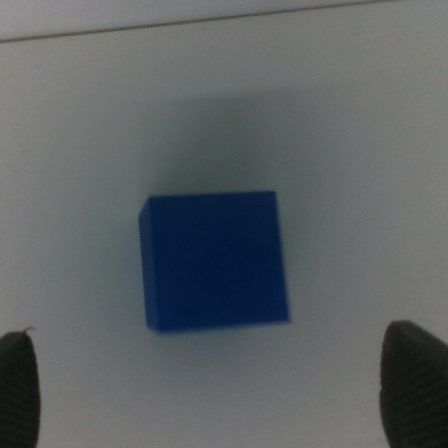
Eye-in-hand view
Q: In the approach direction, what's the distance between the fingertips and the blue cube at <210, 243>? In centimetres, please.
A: 8.7 centimetres
